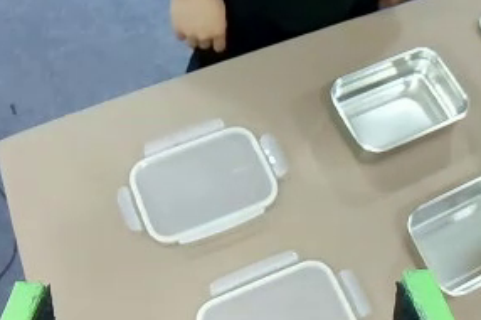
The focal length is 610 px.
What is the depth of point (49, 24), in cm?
212.1
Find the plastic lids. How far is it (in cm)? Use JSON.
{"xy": [204, 186], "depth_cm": 83.1}
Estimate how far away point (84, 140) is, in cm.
87.5
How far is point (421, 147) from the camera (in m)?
0.857
